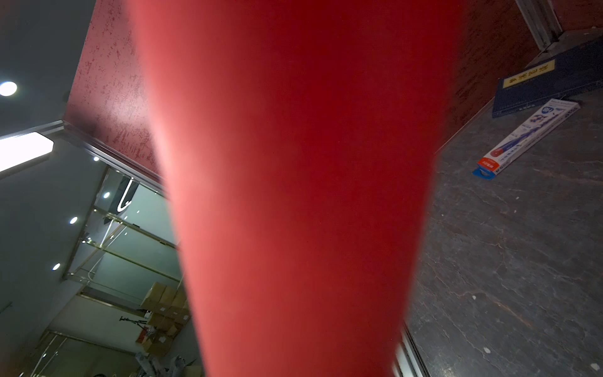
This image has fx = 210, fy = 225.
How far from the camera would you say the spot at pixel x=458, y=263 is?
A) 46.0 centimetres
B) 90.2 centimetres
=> A
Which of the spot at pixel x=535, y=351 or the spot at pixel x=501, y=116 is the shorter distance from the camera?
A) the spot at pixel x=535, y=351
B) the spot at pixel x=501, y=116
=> A
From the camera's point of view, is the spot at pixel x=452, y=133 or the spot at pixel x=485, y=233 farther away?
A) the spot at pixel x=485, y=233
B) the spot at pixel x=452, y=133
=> B
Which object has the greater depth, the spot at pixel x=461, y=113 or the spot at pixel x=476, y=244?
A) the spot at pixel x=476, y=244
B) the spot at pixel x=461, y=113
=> B
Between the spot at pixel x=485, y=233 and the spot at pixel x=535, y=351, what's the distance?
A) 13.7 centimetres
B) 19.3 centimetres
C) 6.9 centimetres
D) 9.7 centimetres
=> B
